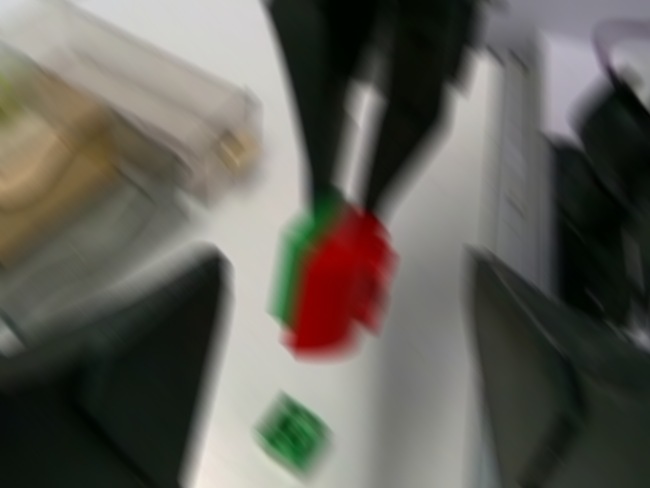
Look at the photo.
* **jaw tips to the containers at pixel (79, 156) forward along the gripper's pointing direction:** 22.3 cm
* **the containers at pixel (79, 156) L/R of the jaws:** Left
